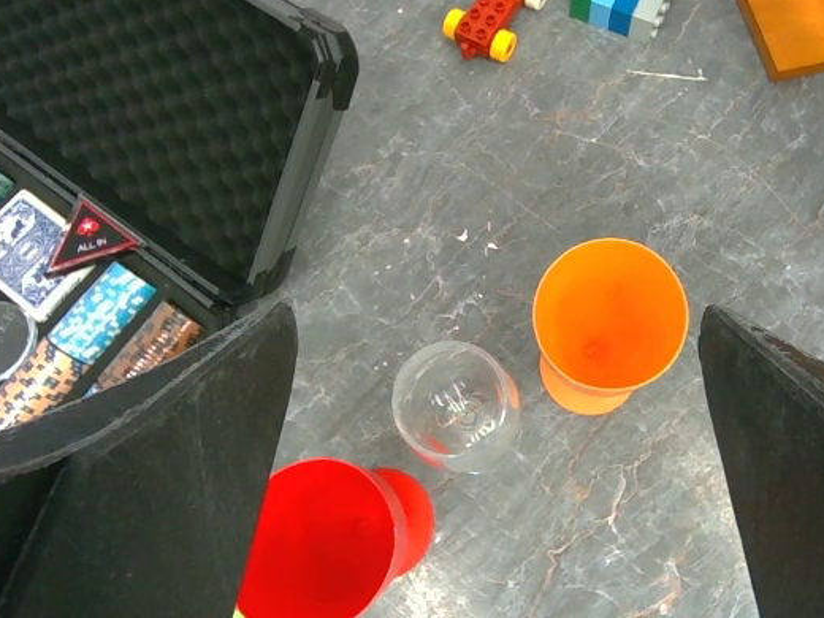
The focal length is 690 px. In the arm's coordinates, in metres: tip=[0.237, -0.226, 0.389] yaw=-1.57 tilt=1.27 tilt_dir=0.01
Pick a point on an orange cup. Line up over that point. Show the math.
Orange cup: pixel (609, 308)
Where the gripper would land: (526, 458)
Error right in the image ≈ 0.055 m
Error up in the image ≈ 0.084 m
Image right, in the arm's axes = (cos(yaw), sin(yaw)) = (cos(-1.57), sin(-1.57)) = (0.001, -1.000)
Image up, in the arm's axes = (-sin(yaw), cos(yaw)) = (1.000, 0.001)
Move = error right × image right + error up × image up = 0.055 × (0.001, -1.000) + 0.084 × (1.000, 0.001) = (0.084, -0.055) m
Target = tip + move = (0.237, -0.226) + (0.084, -0.055) = (0.321, -0.281) m
Length of the move = √(0.084² + (-0.055)²) = 0.100 m
Lined up before the move (within 0.02 m)? 0.100 ≥ 0.02, so no
